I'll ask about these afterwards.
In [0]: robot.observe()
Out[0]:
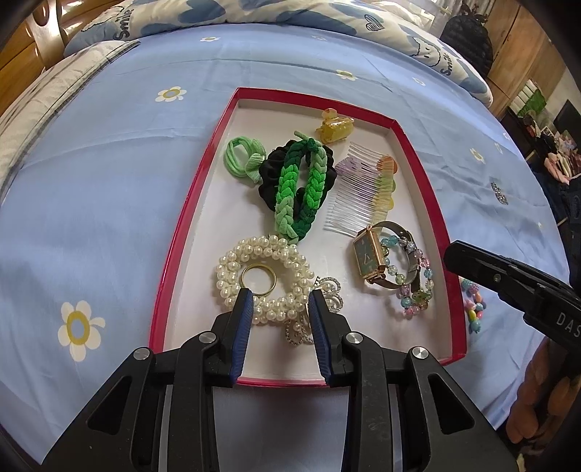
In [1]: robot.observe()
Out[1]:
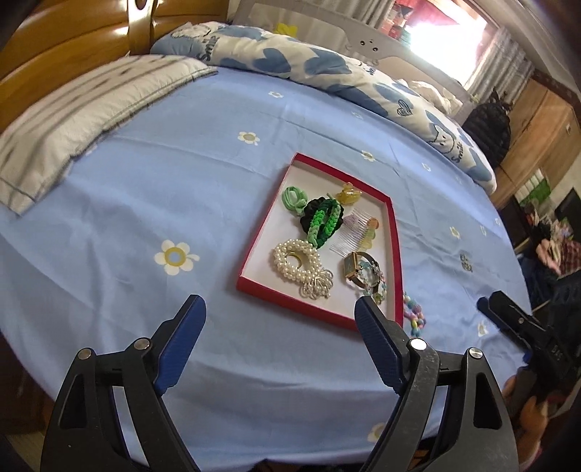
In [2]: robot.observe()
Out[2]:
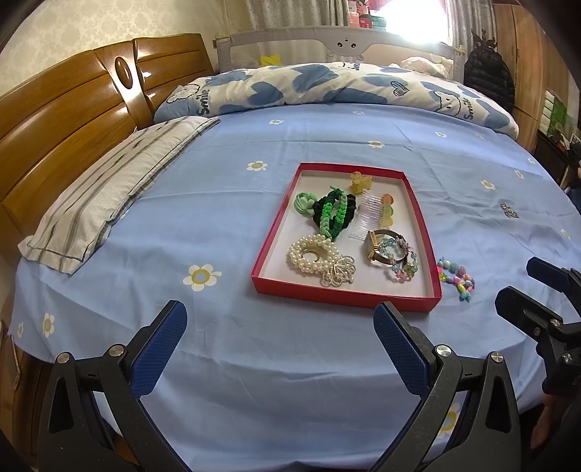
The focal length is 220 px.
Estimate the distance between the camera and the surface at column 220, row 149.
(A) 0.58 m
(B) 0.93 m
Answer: A
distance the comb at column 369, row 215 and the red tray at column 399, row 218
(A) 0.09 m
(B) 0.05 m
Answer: B
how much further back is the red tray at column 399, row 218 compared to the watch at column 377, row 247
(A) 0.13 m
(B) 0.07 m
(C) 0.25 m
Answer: B
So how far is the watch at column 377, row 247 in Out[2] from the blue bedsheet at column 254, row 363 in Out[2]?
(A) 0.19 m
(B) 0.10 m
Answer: A
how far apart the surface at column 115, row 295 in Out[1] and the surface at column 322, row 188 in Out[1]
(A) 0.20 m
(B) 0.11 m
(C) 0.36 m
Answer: C
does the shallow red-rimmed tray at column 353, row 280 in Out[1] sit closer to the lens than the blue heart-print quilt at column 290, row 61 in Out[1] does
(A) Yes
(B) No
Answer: A
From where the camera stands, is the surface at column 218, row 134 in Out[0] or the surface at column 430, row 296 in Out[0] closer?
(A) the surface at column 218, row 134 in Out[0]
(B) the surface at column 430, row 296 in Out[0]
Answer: B
